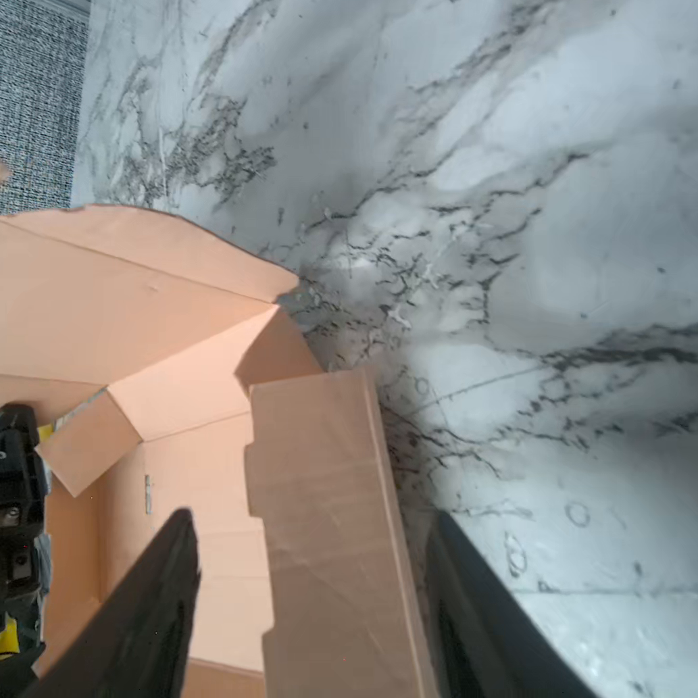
To line the gripper up with the paper box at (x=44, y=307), it should move 10 centimetres to the left and 1 centimetre up.
The paper box is at a depth of 16 centimetres.
